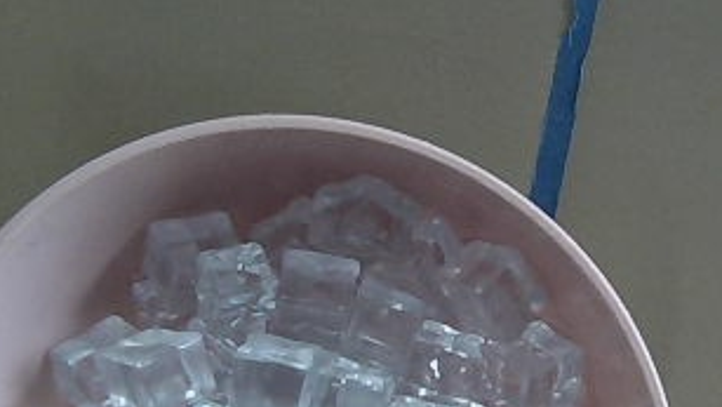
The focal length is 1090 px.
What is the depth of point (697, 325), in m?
0.370
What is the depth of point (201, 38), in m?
0.367
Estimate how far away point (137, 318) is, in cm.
33.3
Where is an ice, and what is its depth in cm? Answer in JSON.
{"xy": [318, 285], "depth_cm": 32.3}
